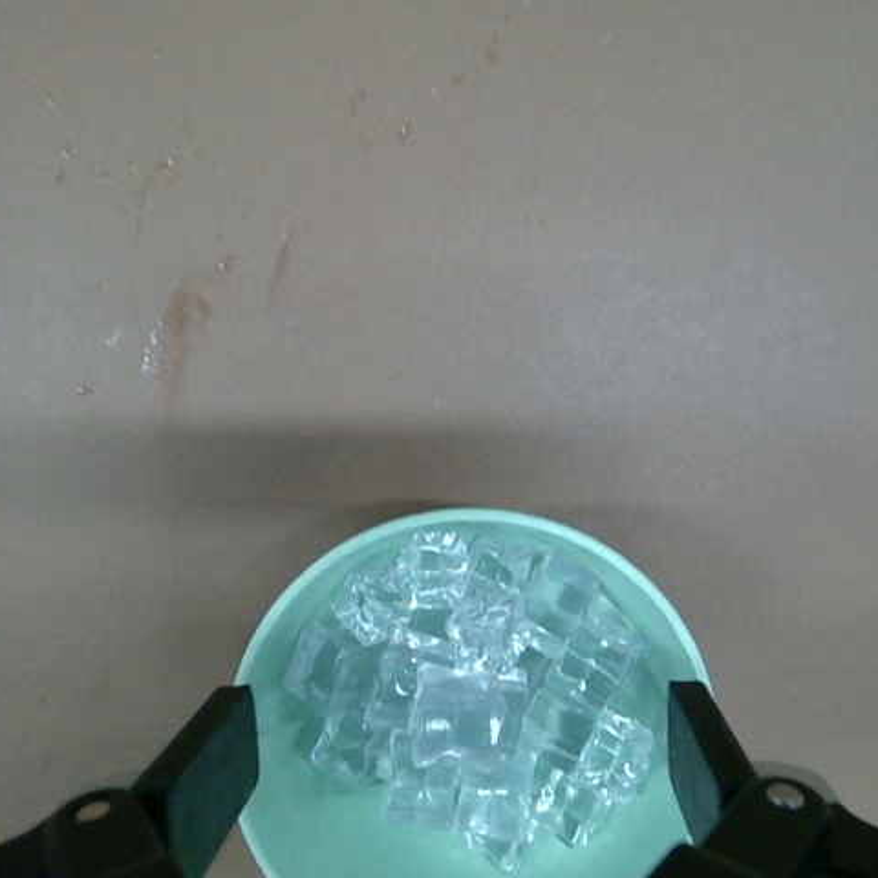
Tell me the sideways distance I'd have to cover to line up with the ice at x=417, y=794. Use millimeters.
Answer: 18 millimeters to the left.
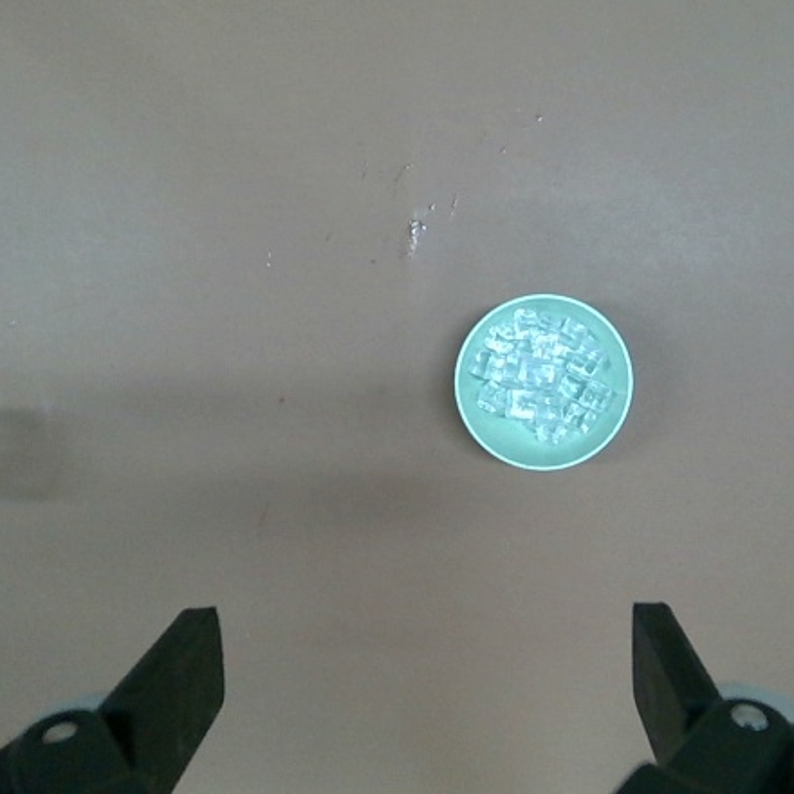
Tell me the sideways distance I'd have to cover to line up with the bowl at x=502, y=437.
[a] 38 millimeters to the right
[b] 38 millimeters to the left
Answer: [a] 38 millimeters to the right
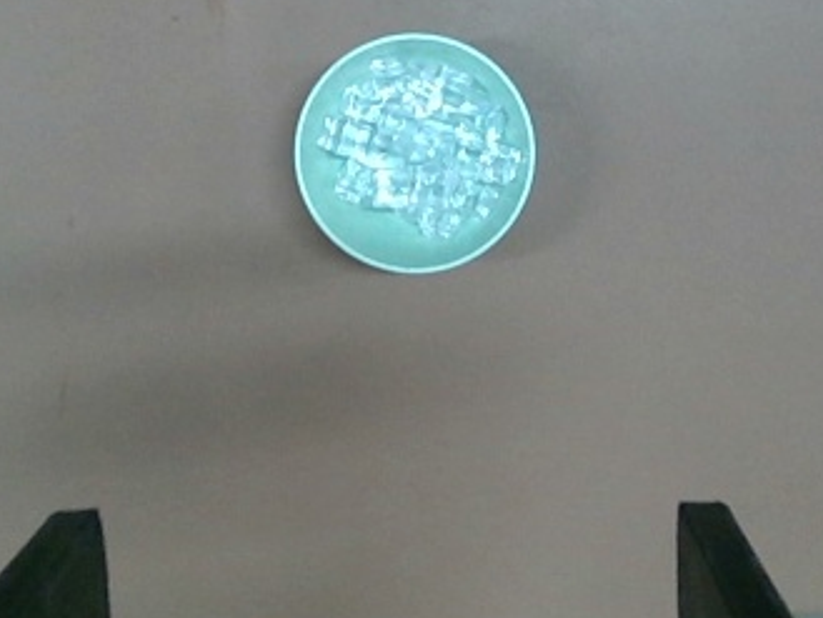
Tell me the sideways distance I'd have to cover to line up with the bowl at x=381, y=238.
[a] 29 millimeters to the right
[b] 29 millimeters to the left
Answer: [b] 29 millimeters to the left
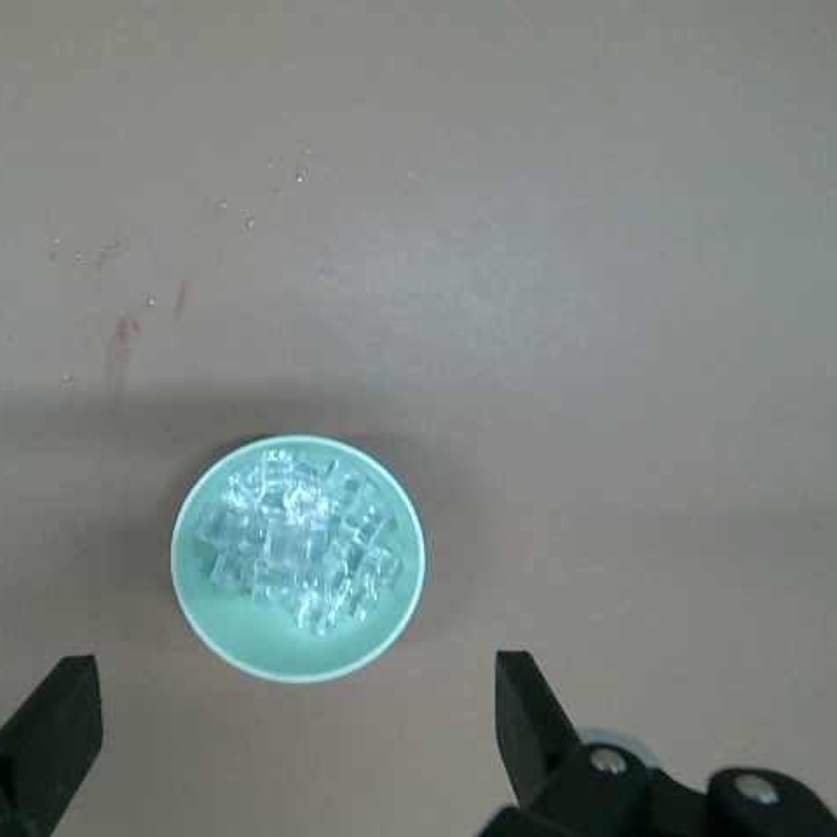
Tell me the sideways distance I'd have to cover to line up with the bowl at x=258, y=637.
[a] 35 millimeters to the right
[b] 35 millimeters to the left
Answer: [b] 35 millimeters to the left
